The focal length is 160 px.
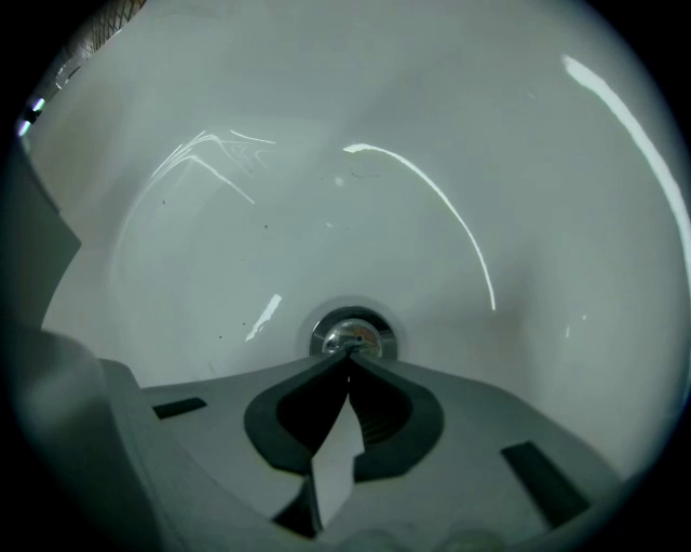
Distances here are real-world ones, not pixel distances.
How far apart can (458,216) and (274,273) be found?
0.18m

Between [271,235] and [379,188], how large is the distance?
11.9cm

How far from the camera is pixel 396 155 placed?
0.14 m

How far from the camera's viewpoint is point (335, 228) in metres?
0.15

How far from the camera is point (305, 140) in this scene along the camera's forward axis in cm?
16.5

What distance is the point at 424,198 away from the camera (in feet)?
0.45

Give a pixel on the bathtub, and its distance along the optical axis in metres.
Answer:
[454, 163], 0.128 metres

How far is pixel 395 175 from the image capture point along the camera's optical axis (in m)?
0.14

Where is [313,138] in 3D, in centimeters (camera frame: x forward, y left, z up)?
(16.3, 4.1, 16.7)

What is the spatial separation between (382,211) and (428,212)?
1.71 inches

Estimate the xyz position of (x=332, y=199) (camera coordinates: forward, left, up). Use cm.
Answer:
(15.6, 1.5, 7.6)

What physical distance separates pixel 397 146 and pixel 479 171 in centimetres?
8.9

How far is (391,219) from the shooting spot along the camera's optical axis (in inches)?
5.78

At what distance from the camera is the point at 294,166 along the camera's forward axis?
164 mm

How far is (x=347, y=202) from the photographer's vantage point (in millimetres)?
154
